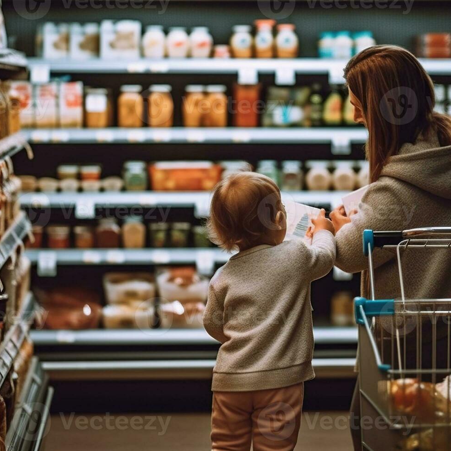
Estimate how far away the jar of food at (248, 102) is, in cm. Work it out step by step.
Opposite edges: (246, 84), (246, 127)
Physical size ≈ 21.1 cm
Size in the image = 127 - 84 = 43 px
Focal length ≈ 890 px
Depth = focal length * physical size / size in the image = 890 * 21.1 / 43 = 436.7 cm
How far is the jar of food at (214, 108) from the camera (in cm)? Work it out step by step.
Opposite edges: (216, 84), (215, 127)
Physical size ≈ 20.7 cm
Size in the image = sqrt((216 - 215)^2 + (127 - 84)^2) = 43 px
Depth = focal length * physical size / size in the image = 890 * 20.7 / 43 = 428.4 cm
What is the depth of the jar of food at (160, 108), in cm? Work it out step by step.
Opposite edges: (160, 84), (160, 127)
Physical size ≈ 20.9 cm
Size in the image = 127 - 84 = 43 px
Depth = focal length * physical size / size in the image = 890 * 20.9 / 43 = 432.6 cm
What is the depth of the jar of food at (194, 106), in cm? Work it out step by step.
Opposite edges: (194, 84), (192, 127)
Physical size ≈ 20.5 cm
Size in the image = sqrt((194 - 192)^2 + (127 - 84)^2) = 43 px
Depth = focal length * physical size / size in the image = 890 * 20.5 / 43 = 424.3 cm
